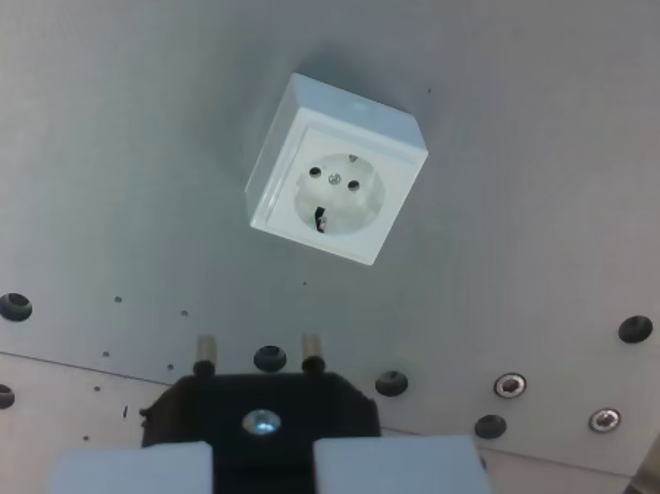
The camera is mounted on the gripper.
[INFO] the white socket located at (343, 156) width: 6.9 cm
